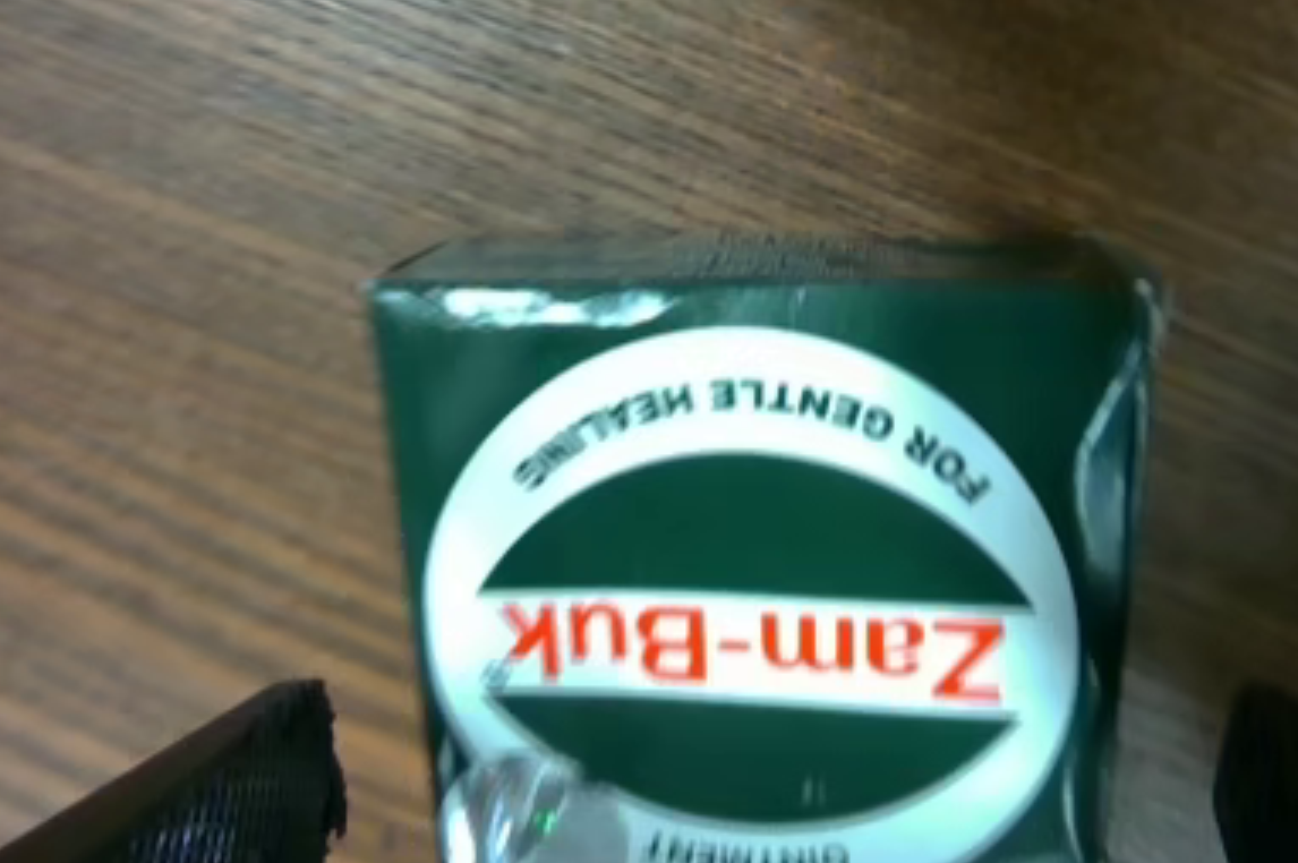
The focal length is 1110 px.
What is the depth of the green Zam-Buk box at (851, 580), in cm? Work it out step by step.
True size ≈ 6.1 cm
Endpoints: (412, 580), (1129, 580)
Size in pixels = 1129 - 412 = 717 px
Depth = focal length × true size / size in pixels = 1110 × 6.1 / 717 = 9.4 cm
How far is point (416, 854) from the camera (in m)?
0.13
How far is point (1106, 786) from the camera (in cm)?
9.7
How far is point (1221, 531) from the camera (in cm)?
11.8
